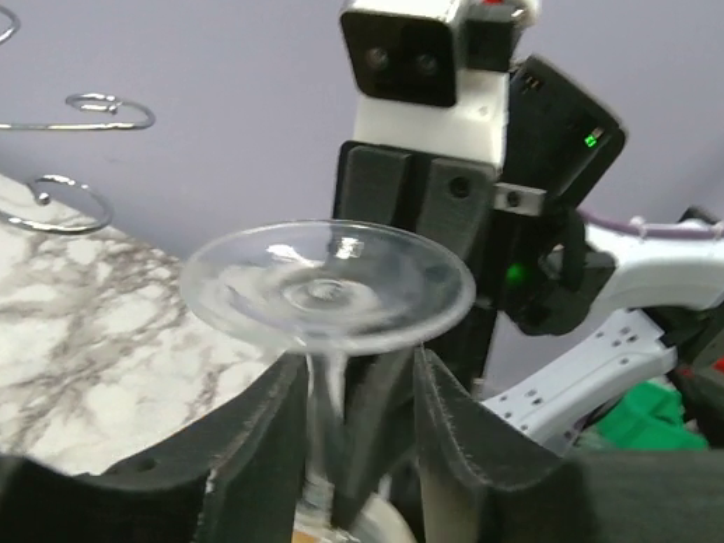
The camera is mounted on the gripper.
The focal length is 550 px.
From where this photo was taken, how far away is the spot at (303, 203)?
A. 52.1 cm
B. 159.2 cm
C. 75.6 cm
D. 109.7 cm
C. 75.6 cm
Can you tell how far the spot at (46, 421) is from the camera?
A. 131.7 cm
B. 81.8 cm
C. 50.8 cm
C. 50.8 cm
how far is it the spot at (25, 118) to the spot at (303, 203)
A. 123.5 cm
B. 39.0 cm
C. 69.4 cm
B. 39.0 cm
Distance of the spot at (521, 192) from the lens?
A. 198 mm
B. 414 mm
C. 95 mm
A. 198 mm
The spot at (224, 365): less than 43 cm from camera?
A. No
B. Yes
A. No
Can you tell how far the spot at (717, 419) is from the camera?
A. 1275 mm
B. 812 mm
A. 1275 mm
